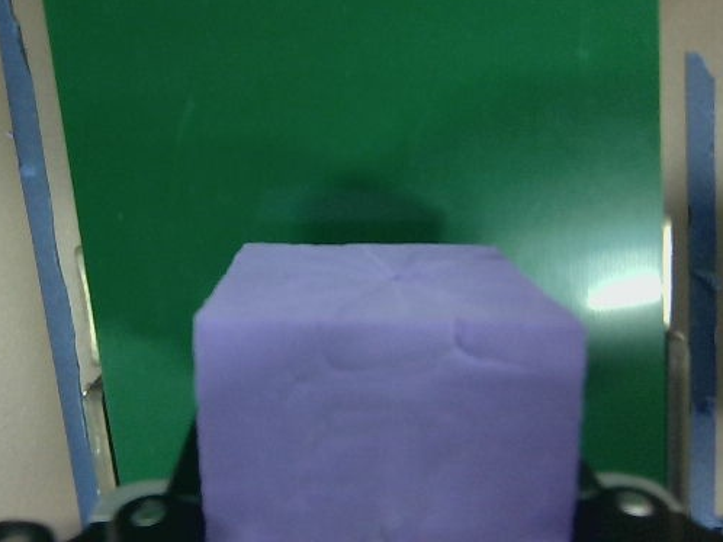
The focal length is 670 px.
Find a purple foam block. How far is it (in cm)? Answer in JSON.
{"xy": [389, 388], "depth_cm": 10.8}
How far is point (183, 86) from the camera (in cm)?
16.6
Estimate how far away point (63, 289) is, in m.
0.254
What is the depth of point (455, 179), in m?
0.166
